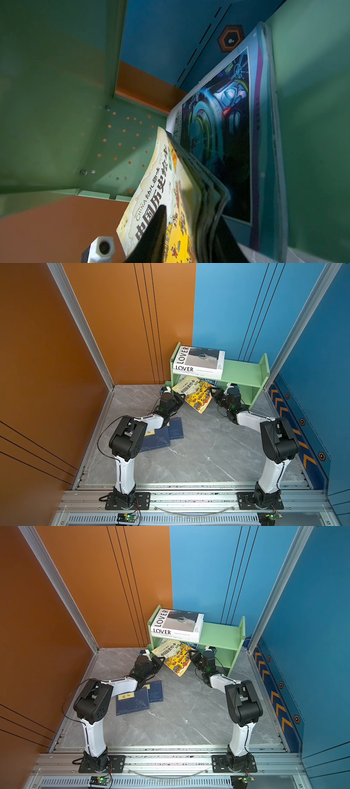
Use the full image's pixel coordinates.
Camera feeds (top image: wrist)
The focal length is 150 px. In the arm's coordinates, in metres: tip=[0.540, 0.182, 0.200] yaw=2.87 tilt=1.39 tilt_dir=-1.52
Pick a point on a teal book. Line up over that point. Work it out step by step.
Teal book: pixel (219, 136)
Going straight down, the gripper lands at: (240, 219)
Offset right in the picture ~ -0.003 m
Offset up in the picture ~ 0.078 m
Picture right, in the arm's axes = (cos(yaw), sin(yaw)) = (cos(2.87), sin(2.87)) = (-0.963, 0.268)
Picture up, in the arm's axes = (-sin(yaw), cos(yaw)) = (-0.268, -0.963)
Move = offset right * picture right + offset up * picture up = -0.003 * (-0.963, 0.268) + 0.078 * (-0.268, -0.963) = (-0.018, -0.076) m
New position = tip + move = (0.540, 0.182) + (-0.018, -0.076) = (0.522, 0.106) m
Distance to move = sqrt((-0.018)**2 + (-0.076)**2) = 0.078 m
Lined up to begin with (within 0.02 m)? 0.078 >= 0.02, so no
